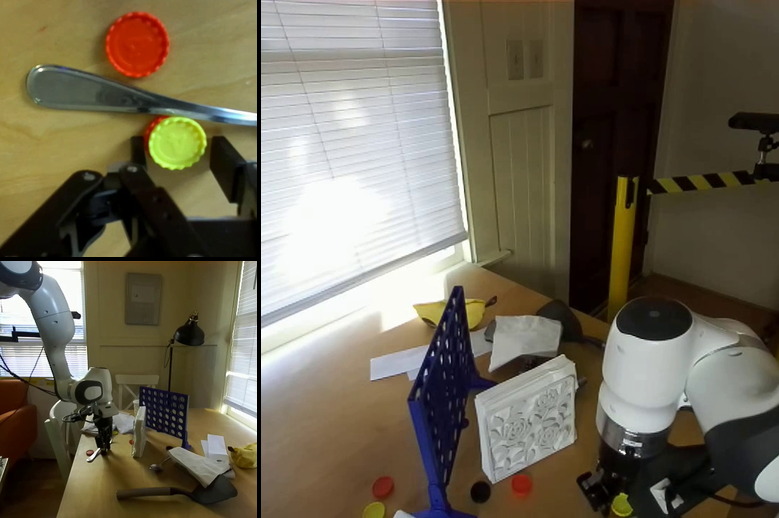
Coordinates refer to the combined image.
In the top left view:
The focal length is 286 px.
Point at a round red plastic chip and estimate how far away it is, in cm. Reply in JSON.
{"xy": [150, 128], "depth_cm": 16.1}
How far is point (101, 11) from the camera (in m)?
0.140
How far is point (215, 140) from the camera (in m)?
0.159
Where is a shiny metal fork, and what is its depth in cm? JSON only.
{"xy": [200, 111], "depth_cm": 15.4}
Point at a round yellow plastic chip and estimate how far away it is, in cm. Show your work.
Position in the image: (178, 143)
Edges: (143, 143), (206, 143)
Span in the image = 206 - 143 = 63 px
Actual span ~ 3.5 cm
Depth = focal length * actual span / span in the image = 286 * 3.5 / 63 = 15.9 cm
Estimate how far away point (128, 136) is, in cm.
16.7
